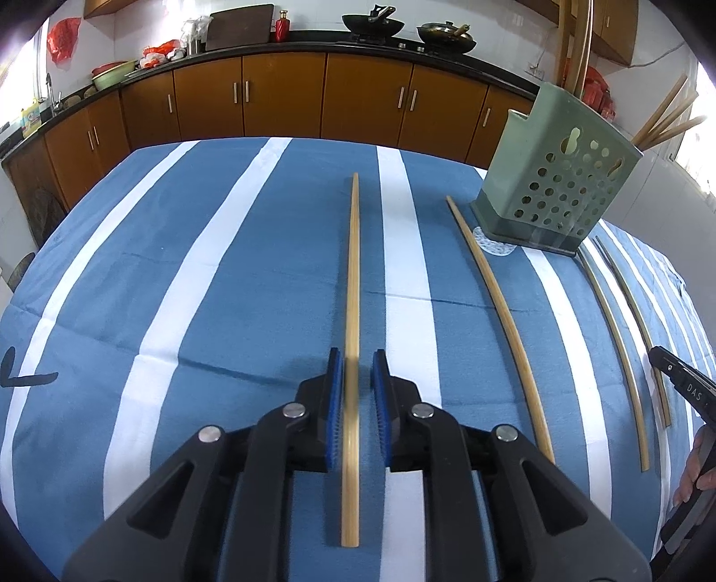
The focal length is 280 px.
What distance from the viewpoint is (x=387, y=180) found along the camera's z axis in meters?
0.246

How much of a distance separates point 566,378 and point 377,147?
0.302 metres

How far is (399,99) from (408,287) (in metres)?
1.212

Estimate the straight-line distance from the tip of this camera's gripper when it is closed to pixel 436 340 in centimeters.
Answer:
4.6

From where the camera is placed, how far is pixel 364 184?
0.235 meters

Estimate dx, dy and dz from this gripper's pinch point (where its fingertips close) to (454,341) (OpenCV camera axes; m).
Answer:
(0.054, -0.008, 0.014)

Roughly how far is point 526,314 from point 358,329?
11.8 centimetres

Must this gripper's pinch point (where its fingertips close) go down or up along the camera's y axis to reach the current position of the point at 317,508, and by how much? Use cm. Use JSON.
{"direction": "down", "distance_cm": 5.2}

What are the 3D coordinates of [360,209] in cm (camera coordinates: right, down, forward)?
(0.3, -6.4, 20.8)

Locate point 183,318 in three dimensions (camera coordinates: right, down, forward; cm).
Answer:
(-9.5, 1.4, 12.9)

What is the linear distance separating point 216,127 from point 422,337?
142.2 cm

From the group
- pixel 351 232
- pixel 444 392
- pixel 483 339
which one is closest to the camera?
pixel 444 392

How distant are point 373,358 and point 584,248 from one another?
30.1 cm

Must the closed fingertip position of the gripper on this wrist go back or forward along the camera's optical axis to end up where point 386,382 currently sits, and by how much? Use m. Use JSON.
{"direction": "back", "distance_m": 0.036}

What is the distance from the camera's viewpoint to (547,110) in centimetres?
11.9

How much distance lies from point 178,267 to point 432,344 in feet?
0.530

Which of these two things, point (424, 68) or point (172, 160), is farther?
point (424, 68)

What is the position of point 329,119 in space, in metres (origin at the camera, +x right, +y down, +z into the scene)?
(-0.130, -0.795, 1.080)

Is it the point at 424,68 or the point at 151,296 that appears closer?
the point at 151,296

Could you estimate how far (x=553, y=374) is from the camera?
0.136 metres

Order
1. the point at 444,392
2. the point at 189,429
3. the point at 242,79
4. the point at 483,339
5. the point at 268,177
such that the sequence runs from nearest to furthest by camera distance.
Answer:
the point at 189,429, the point at 444,392, the point at 483,339, the point at 268,177, the point at 242,79

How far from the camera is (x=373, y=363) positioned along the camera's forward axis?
121 millimetres

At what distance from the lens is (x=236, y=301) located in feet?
0.463

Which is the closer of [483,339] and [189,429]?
[189,429]

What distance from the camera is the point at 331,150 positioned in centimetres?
27.4

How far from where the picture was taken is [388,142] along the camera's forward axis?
1.182m

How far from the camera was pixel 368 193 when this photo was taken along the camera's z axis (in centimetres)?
22.5
